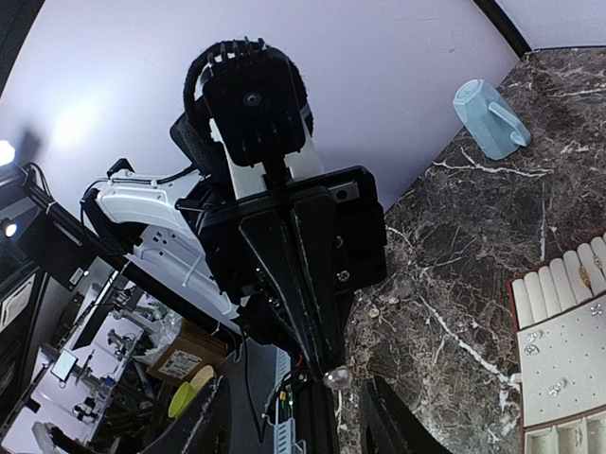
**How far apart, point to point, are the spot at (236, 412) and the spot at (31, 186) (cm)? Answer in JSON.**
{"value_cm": 71.3}

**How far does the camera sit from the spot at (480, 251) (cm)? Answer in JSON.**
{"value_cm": 36.4}

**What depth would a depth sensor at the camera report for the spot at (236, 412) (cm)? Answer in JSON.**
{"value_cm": 58.4}

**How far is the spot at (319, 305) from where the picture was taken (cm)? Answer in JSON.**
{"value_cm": 12.0}

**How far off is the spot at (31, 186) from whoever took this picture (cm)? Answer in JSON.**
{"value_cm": 61.4}

